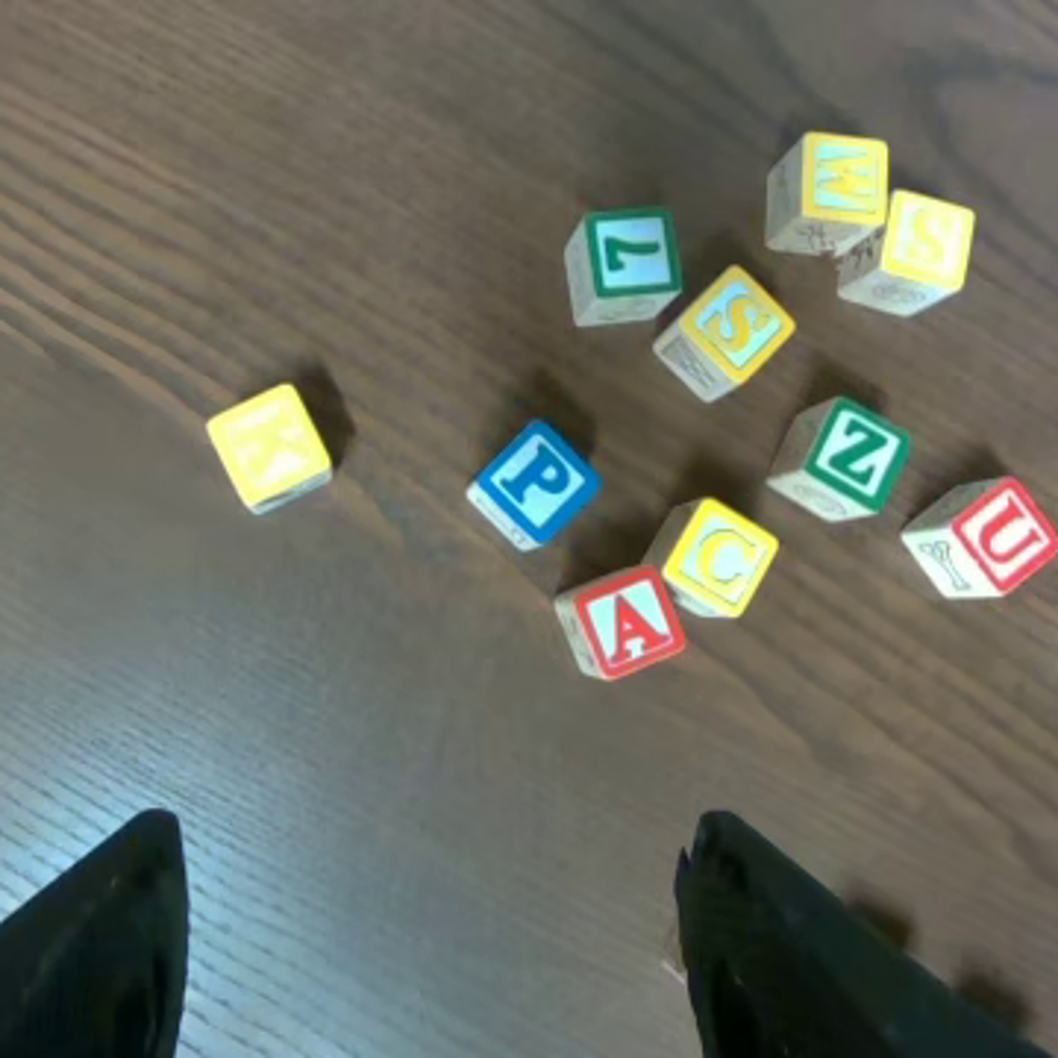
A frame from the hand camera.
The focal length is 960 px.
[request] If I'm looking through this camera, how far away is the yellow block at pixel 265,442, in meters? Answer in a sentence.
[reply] Along the camera's viewing axis, the yellow block at pixel 265,442 is 0.302 meters out.
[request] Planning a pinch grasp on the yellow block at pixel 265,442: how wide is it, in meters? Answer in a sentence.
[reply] The width across the yellow block at pixel 265,442 works out to 0.031 meters.
